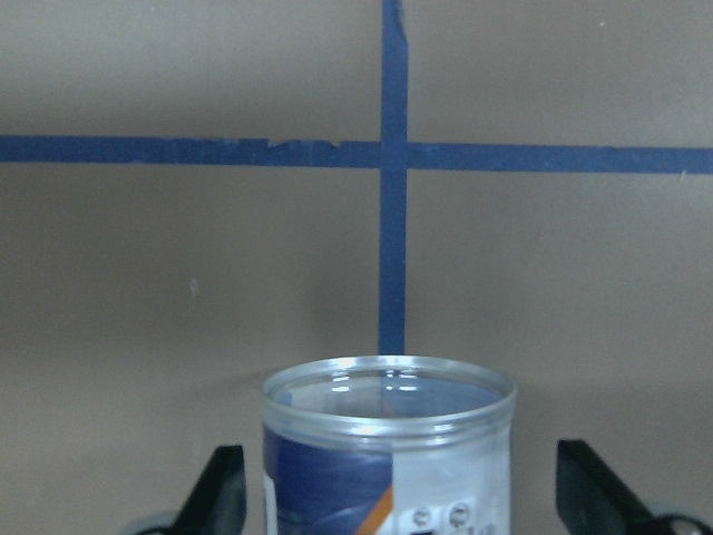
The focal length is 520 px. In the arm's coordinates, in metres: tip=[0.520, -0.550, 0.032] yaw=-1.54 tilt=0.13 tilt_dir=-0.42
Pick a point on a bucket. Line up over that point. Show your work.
Bucket: pixel (390, 447)
Going straight down, the gripper lands at: (397, 455)
Offset right in the image ≈ -0.006 m
Offset up in the image ≈ 0.015 m
Image right, in the arm's axes = (cos(yaw), sin(yaw)) = (cos(-1.54), sin(-1.54)) = (0.031, -1.000)
Image up, in the arm's axes = (-sin(yaw), cos(yaw)) = (1.000, 0.031)
Move = offset right × image right + offset up × image up = -0.006 × (0.031, -1.000) + 0.015 × (1.000, 0.031) = (0.015, 0.006) m
New position = tip + move = (0.520, -0.550) + (0.015, 0.006) = (0.535, -0.544) m
Length of the move = √(0.015² + 0.006²) = 0.016 m
Already lined up (within 0.02 m)? 0.016 < 0.02, so yes
